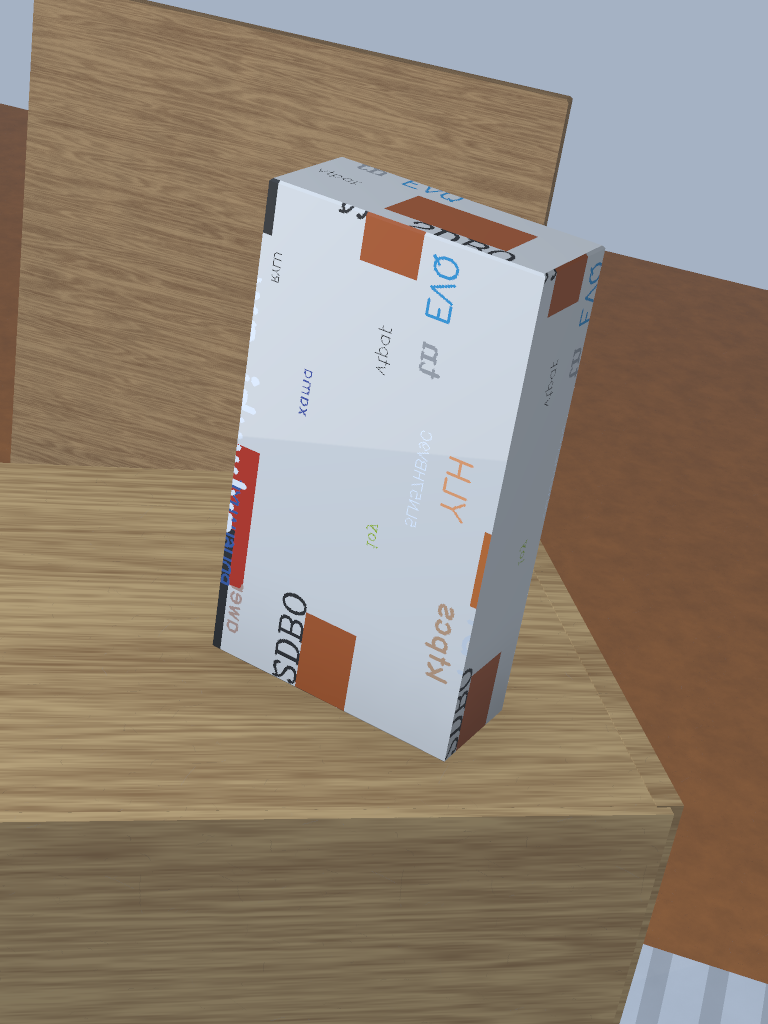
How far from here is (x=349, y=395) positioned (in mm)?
494

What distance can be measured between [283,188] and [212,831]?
0.606 feet

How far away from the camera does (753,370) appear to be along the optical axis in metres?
4.44

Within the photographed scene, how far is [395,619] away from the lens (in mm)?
513

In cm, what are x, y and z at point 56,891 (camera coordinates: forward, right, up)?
(48.4, -9.4, -10.8)

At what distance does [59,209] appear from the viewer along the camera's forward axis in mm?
2695

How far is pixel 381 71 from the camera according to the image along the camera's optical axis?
244.7 cm

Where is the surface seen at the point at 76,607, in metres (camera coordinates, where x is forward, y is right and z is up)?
(0.567, -0.103, -0.032)

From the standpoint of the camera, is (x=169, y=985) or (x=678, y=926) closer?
(x=169, y=985)

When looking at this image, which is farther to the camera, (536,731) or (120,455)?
(120,455)

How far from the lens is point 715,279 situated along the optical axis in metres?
5.03

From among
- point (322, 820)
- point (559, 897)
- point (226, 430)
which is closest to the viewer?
point (322, 820)

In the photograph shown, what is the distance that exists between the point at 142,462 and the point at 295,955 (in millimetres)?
2377

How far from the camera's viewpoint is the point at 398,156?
249.3 centimetres

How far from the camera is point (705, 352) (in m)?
4.50

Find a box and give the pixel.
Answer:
(398, 445)

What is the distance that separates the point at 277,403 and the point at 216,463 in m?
2.31

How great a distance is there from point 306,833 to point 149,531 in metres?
0.17
